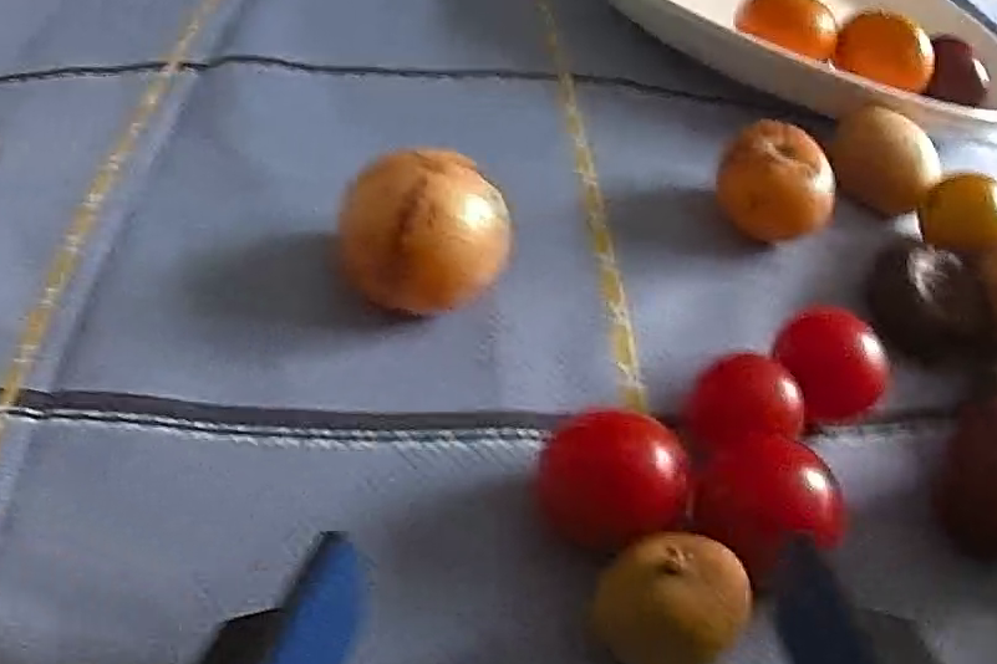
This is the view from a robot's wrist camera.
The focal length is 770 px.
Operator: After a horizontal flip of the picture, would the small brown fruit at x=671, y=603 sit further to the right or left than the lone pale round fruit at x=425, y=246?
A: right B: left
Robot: B: left
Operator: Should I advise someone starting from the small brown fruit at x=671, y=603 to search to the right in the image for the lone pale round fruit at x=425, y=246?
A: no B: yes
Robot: A: no
